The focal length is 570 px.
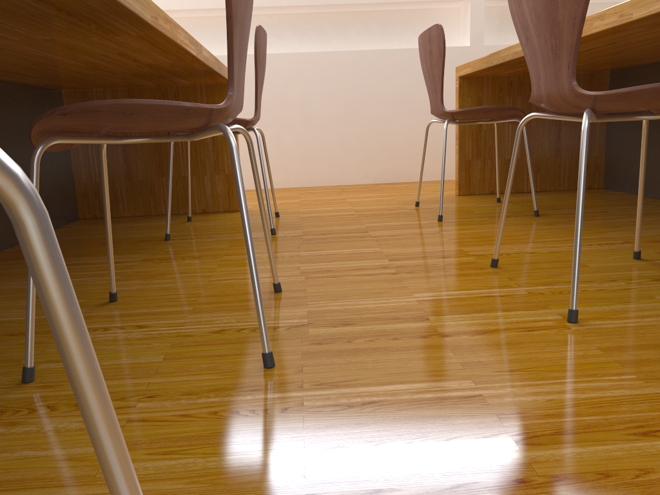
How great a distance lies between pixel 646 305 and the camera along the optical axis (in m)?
1.07

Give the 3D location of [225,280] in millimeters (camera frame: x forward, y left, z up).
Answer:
(1388, 253, -81)

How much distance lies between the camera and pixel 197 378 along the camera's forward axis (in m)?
0.84

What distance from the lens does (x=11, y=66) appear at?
5.24 feet

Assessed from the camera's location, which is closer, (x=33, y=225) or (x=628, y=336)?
(x=33, y=225)

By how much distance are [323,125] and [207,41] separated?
0.90 meters

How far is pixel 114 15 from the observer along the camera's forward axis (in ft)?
3.21

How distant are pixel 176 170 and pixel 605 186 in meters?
2.04

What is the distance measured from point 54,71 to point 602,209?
1.98m

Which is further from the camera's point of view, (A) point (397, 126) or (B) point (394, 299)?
(A) point (397, 126)

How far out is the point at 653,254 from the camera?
4.78ft

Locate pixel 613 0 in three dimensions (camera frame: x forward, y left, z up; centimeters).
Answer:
(356, -177, 154)

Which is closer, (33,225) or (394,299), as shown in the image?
(33,225)

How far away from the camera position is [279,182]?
11.5 feet

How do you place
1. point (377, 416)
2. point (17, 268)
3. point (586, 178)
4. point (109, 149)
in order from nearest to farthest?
1. point (377, 416)
2. point (17, 268)
3. point (109, 149)
4. point (586, 178)

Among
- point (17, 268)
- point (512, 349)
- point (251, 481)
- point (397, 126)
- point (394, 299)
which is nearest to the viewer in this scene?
point (251, 481)

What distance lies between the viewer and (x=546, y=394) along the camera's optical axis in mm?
745

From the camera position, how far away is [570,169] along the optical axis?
279 centimetres

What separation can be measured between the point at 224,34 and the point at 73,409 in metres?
3.17

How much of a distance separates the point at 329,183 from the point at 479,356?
8.93 feet

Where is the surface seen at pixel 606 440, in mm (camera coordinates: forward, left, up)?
(635, -307, -214)

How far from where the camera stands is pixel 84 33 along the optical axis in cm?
114

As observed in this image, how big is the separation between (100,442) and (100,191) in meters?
2.49
